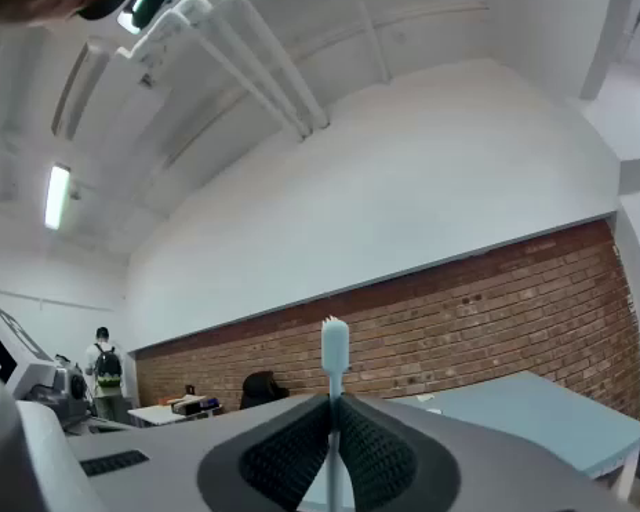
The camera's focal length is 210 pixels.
<question>What depth does the camera see the point at column 384, row 233 at (cm)? Answer in JSON.</question>
<answer>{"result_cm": 116.7}</answer>
<question>What depth does the camera see the point at column 381, row 316 at (cm)? Answer in JSON.</question>
<answer>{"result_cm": 115.6}</answer>
<question>What depth does the camera see the white toothbrush located at column 335, row 347 at (cm)? Answer in JSON.</question>
<answer>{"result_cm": 9.8}</answer>
<question>What depth does the camera see the point at column 466, row 185 at (cm)? Answer in JSON.</question>
<answer>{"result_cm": 102.9}</answer>
<question>What depth does the camera see the point at column 152, row 409 at (cm)? Answer in JSON.</question>
<answer>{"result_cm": 136.5}</answer>
<question>What depth does the camera see the point at column 382, row 358 at (cm)? Answer in JSON.</question>
<answer>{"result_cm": 107.1}</answer>
<question>How much is the distance from the white toothbrush located at column 335, row 347 to the point at column 382, row 358 (cm)? Answer in JSON.</question>
<answer>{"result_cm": 116.6}</answer>
<question>Of the point at column 148, row 329 and the point at column 338, row 246, which is a longer way from the camera? Answer in JSON.</question>
<answer>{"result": "point at column 148, row 329"}</answer>
